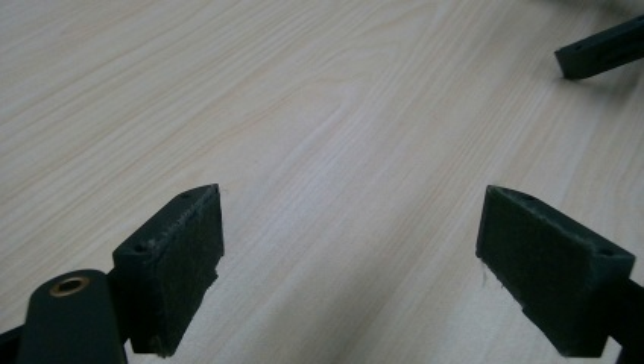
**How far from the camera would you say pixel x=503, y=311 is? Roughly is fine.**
14 centimetres

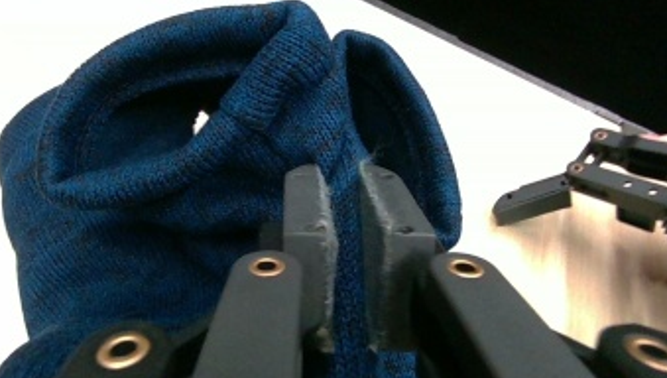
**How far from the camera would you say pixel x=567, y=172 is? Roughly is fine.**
24 centimetres

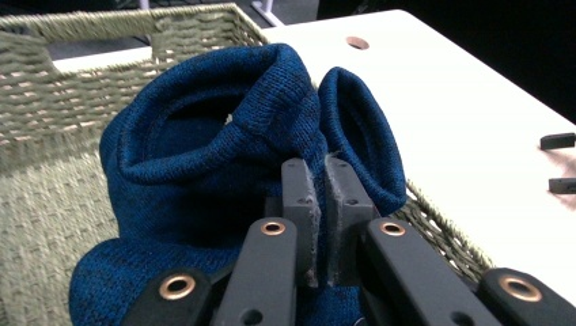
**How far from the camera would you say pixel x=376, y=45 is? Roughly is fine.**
57 centimetres

